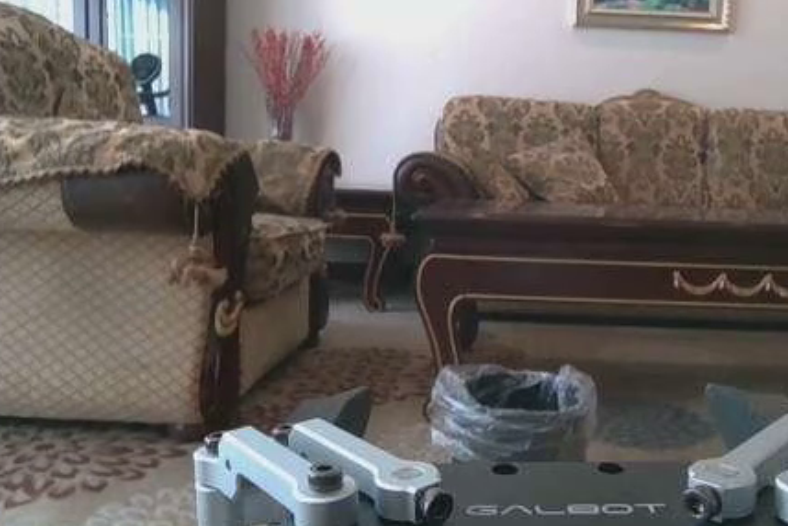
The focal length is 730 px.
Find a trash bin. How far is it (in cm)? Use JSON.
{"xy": [491, 412], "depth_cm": 104.6}
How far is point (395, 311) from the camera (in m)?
3.00
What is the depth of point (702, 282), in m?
1.71
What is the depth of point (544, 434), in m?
1.04
